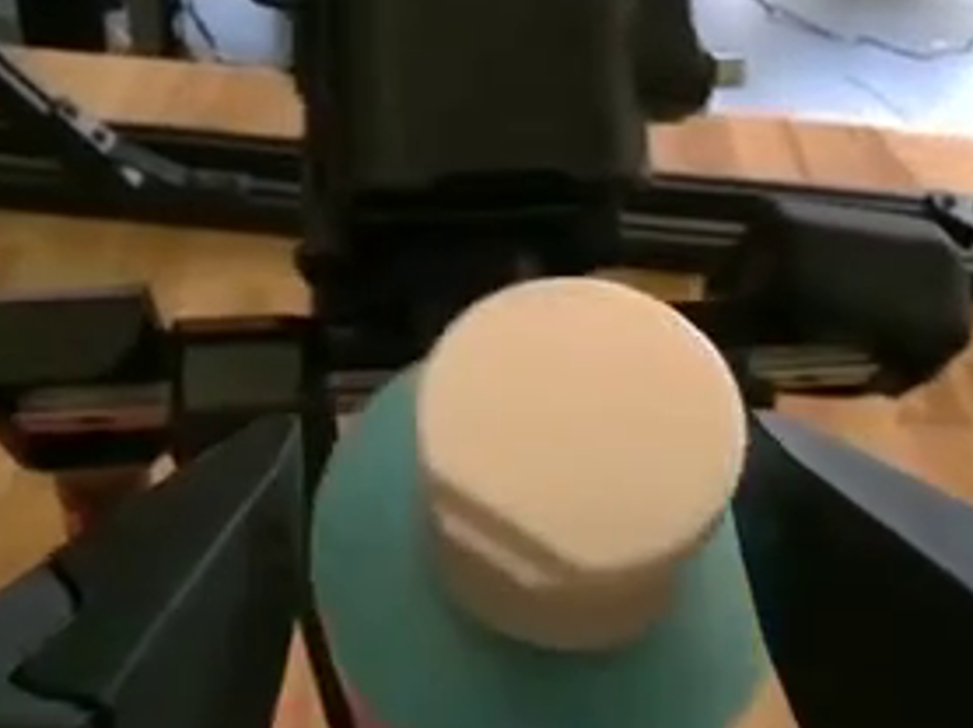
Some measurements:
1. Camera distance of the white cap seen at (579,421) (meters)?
roughly 0.092 meters
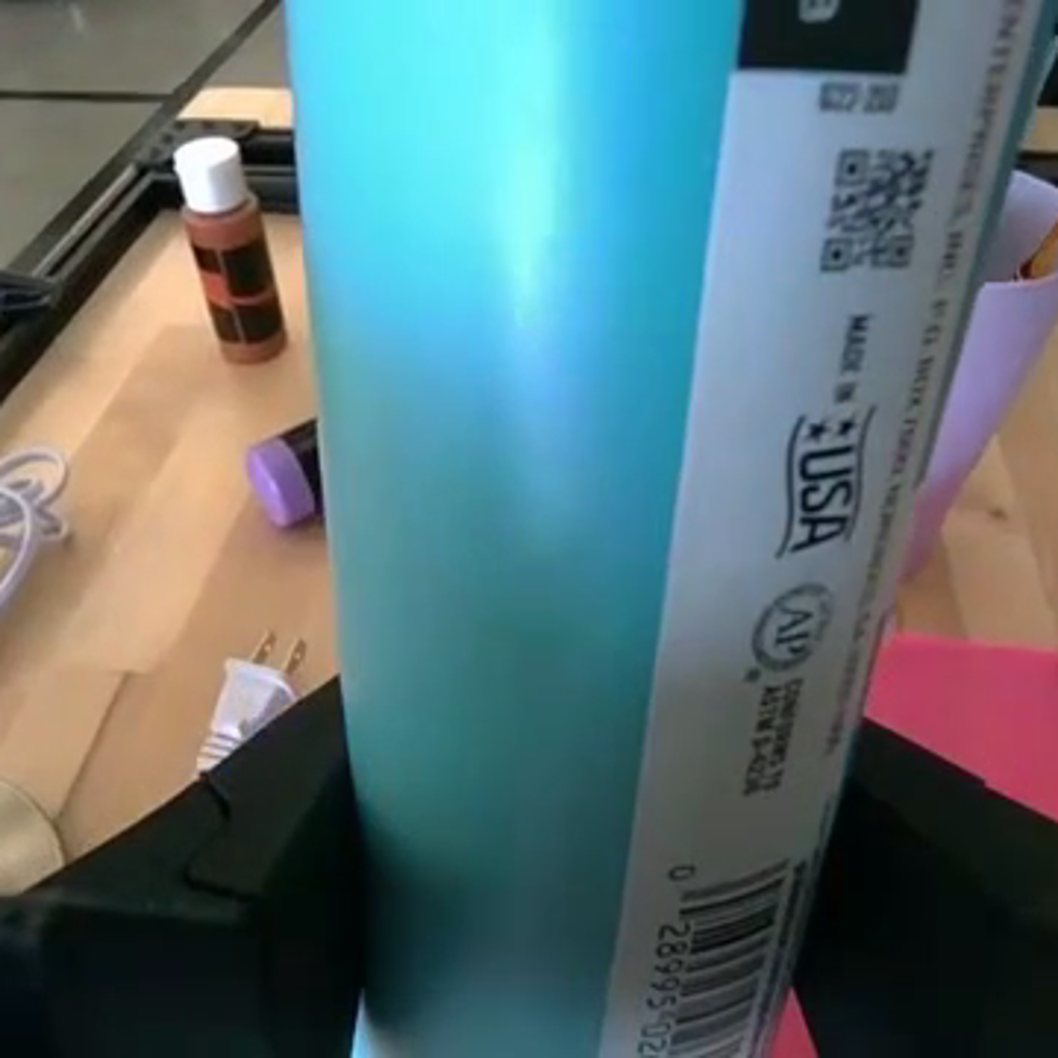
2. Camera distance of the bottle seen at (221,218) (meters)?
roughly 0.410 meters
